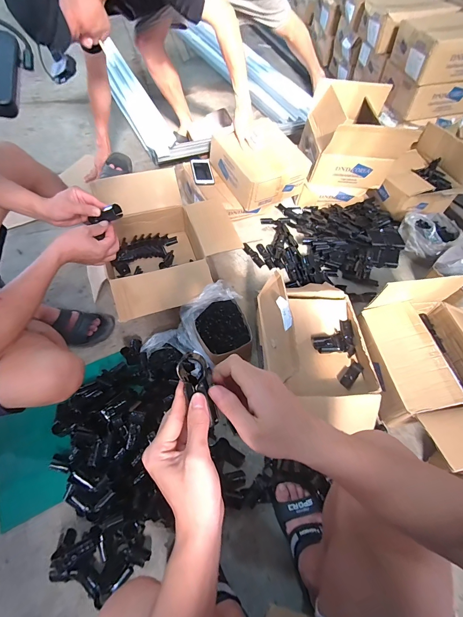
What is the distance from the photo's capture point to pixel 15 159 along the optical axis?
2.468 ft

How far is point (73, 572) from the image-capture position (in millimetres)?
626

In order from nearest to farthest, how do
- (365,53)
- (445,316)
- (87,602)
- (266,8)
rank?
(87,602) → (445,316) → (266,8) → (365,53)

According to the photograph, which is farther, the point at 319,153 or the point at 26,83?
the point at 26,83

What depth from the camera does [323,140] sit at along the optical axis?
112.8cm

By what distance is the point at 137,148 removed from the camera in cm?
153.0

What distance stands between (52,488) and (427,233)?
1437mm

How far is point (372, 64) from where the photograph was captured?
1.387 meters

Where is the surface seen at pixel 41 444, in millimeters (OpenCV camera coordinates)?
(-518, 369, 826)

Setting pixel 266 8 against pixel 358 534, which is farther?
pixel 266 8

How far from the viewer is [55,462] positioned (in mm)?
741

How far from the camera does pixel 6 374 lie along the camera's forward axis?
53.3 centimetres

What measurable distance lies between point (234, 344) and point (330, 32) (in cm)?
184.7

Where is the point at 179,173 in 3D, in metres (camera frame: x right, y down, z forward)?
(-0.237, -0.621, 1.385)

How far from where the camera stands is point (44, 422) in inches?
33.68

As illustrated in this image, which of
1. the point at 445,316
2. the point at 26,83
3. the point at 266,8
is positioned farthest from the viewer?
the point at 26,83

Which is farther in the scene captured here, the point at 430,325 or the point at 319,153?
the point at 319,153

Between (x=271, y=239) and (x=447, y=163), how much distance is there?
819mm

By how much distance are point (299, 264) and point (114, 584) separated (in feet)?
3.298

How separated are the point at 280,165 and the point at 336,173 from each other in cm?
23.8

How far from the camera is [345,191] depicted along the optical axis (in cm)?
126.0

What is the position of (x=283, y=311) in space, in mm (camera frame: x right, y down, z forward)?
(130, 6, 768)

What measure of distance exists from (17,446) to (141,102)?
4.692ft
